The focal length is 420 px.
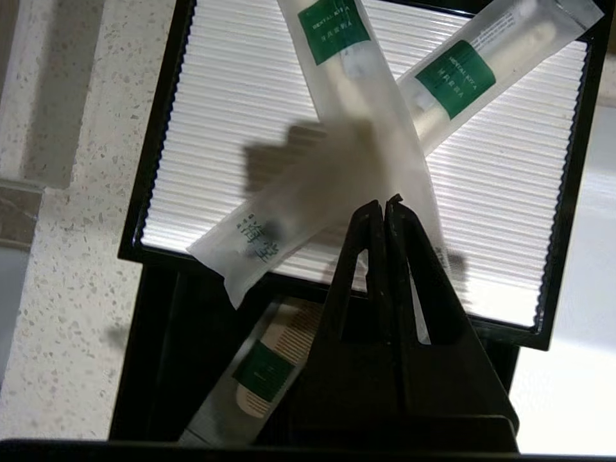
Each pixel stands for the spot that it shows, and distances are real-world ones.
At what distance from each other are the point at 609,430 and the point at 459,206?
31.7 cm

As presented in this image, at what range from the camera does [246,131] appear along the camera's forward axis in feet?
0.70

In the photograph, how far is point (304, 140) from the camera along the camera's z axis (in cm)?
21.0

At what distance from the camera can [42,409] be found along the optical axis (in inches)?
11.45

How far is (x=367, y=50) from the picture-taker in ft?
0.63

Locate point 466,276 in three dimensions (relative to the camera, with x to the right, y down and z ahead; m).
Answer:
(0.077, 0.022, 0.196)

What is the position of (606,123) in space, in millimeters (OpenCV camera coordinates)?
(250, -90, 325)

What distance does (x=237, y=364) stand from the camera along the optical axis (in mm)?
258

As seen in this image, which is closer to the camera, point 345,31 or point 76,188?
point 345,31

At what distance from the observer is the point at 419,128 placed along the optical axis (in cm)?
18.9

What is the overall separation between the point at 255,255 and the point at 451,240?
3.69 inches

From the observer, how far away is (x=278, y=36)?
0.702 feet

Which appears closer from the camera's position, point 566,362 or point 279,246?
point 279,246

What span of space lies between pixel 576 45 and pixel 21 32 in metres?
0.31

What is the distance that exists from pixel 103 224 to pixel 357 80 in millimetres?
199

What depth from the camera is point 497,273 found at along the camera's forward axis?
0.639ft

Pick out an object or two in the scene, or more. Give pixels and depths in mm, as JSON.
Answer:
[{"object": "box lid", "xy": [226, 116], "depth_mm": 215}, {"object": "dental kit packet", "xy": [348, 110], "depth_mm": 192}]

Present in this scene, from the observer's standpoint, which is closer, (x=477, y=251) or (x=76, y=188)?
(x=477, y=251)
